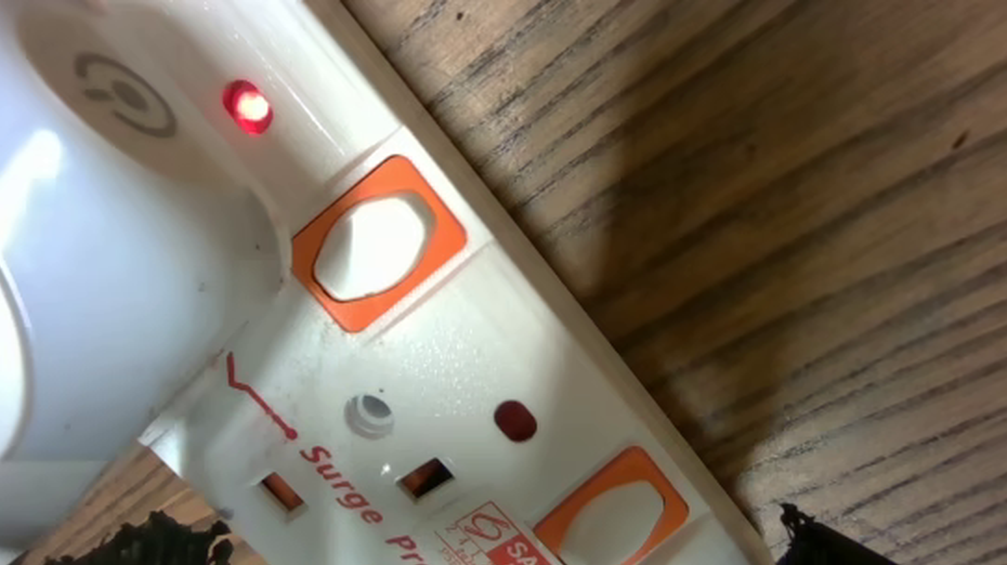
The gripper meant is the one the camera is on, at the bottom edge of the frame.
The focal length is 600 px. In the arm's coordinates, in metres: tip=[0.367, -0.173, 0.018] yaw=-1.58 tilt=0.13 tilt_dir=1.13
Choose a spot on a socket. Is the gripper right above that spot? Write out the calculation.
Socket: at (467, 398)
Going straight down, the gripper lands at: (495, 552)
Offset right in the image: about -0.004 m
Offset up in the image: about 0.027 m
Image right, in the arm's axes = (cos(yaw), sin(yaw)) = (cos(-1.58), sin(-1.58)) = (-0.009, -1.000)
Image up, in the arm's axes = (-sin(yaw), cos(yaw)) = (1.000, -0.009)
Move = offset right * image right + offset up * image up = -0.004 * (-0.009, -1.000) + 0.027 * (1.000, -0.009) = (0.027, 0.004) m
Target = tip + move = (0.367, -0.173) + (0.027, 0.004) = (0.394, -0.169) m
Distance to move = sqrt(0.027^2 + 0.004^2) = 0.027 m
Lined up (within 0.02 m)? 0.027 >= 0.02, so no
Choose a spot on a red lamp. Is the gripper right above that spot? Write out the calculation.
Red lamp: at (246, 105)
Going straight down, the gripper lands at: (495, 552)
Offset right in the image: about -0.033 m
Offset up in the image: about 0.066 m
Image right, in the arm's axes = (cos(yaw), sin(yaw)) = (cos(-1.58), sin(-1.58)) = (-0.009, -1.000)
Image up, in the arm's axes = (-sin(yaw), cos(yaw)) = (1.000, -0.009)
Move = offset right * image right + offset up * image up = -0.033 * (-0.009, -1.000) + 0.066 * (1.000, -0.009) = (0.066, 0.032) m
Target = tip + move = (0.367, -0.173) + (0.066, 0.032) = (0.433, -0.141) m
Distance to move = sqrt(0.066^2 + 0.032^2) = 0.073 m
Lined up (within 0.02 m)? 0.073 >= 0.02, so no
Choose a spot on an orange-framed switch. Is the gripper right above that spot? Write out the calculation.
Orange-framed switch: at (376, 244)
Going straight down, the gripper lands at: (495, 552)
Offset right in the image: about -0.016 m
Offset up in the image: about 0.048 m
Image right, in the arm's axes = (cos(yaw), sin(yaw)) = (cos(-1.58), sin(-1.58)) = (-0.009, -1.000)
Image up, in the arm's axes = (-sin(yaw), cos(yaw)) = (1.000, -0.009)
Move = offset right * image right + offset up * image up = -0.016 * (-0.009, -1.000) + 0.048 * (1.000, -0.009) = (0.048, 0.016) m
Target = tip + move = (0.367, -0.173) + (0.048, 0.016) = (0.415, -0.157) m
Distance to move = sqrt(0.048^2 + 0.016^2) = 0.051 m
Lined up (within 0.02 m)? 0.051 >= 0.02, so no
